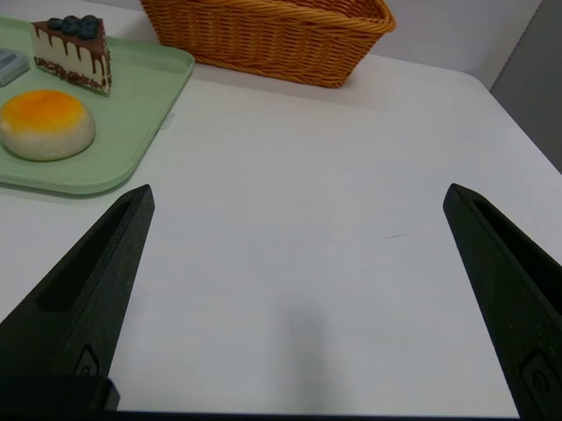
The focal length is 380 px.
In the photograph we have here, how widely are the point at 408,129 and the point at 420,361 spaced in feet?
0.89

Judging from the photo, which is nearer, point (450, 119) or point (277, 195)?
point (277, 195)

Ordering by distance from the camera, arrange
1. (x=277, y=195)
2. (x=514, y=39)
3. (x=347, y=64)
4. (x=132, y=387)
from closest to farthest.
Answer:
(x=132, y=387), (x=277, y=195), (x=347, y=64), (x=514, y=39)

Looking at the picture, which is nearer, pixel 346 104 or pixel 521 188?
pixel 521 188

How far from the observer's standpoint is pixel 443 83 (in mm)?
540

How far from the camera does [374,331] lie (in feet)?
0.71

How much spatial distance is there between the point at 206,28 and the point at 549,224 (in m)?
0.38

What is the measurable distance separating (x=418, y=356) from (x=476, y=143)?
29.0 centimetres

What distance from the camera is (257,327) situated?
0.20m

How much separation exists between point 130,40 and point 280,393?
41.6 cm

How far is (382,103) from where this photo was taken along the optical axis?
1.484ft

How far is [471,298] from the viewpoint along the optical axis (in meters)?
0.25

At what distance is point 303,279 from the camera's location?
0.23m

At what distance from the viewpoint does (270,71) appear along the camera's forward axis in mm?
447

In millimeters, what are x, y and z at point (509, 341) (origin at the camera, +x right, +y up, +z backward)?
(50, -29, -85)

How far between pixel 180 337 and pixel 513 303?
156 mm

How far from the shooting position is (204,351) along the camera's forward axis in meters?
0.19

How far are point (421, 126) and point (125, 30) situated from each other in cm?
38.4

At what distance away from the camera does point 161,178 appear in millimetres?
281

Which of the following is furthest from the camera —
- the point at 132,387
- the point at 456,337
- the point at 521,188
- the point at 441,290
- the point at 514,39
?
the point at 514,39

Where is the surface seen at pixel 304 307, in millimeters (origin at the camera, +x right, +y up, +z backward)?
(13, -56, -221)

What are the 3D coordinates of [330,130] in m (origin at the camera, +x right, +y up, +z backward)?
(0.049, 0.080, -0.382)

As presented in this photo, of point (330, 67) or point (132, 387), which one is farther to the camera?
point (330, 67)
